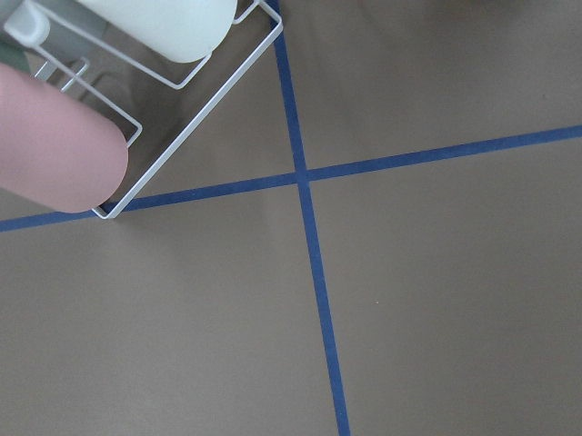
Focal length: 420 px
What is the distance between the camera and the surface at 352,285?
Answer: It's 13.9 inches away.
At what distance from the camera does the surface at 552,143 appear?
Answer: About 13.4 inches from the camera.
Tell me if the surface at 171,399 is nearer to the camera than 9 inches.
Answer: no
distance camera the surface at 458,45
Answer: It's about 13.5 inches away.
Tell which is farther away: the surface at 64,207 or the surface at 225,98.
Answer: The surface at 225,98, by depth.
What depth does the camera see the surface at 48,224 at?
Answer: Close to 14.6 inches.
